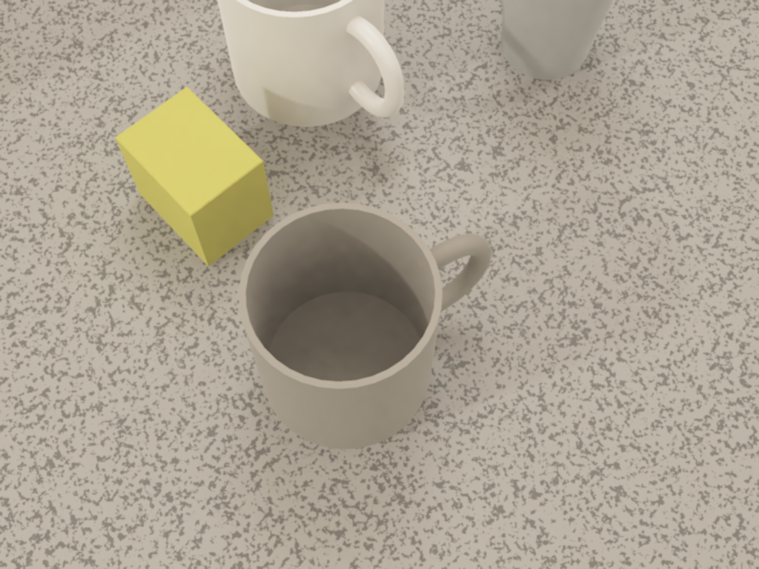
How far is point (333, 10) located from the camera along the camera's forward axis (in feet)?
1.548

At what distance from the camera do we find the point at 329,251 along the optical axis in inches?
18.28

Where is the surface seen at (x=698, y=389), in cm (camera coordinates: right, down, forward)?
(16.0, 5.3, 49.1)

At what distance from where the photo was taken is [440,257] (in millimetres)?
431

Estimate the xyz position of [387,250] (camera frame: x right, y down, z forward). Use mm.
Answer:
(4, -16, 452)

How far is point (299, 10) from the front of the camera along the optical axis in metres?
0.585

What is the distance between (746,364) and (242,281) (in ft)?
0.860

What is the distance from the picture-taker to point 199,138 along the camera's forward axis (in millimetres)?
485

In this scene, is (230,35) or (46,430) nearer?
(46,430)

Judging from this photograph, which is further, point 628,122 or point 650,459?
point 628,122

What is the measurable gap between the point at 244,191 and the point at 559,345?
0.178 meters

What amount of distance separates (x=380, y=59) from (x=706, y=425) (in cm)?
24.2

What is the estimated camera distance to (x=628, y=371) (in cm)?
49.5

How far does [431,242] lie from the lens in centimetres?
52.5

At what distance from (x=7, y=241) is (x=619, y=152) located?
1.112ft

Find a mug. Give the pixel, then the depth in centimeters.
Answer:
(349,318), 50.2 centimeters

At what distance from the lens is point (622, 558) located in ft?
1.499

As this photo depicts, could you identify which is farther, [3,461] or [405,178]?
[405,178]
